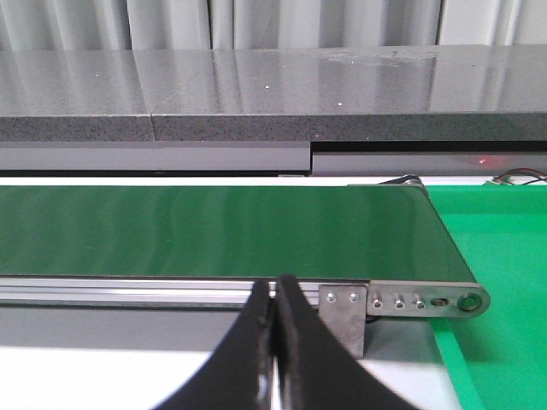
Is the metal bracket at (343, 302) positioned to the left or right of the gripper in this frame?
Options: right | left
right
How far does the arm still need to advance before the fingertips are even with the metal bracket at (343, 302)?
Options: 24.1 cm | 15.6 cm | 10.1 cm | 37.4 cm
15.6 cm
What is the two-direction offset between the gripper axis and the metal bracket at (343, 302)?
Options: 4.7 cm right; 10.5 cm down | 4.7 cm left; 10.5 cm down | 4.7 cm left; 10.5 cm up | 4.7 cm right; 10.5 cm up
4.7 cm right; 10.5 cm down
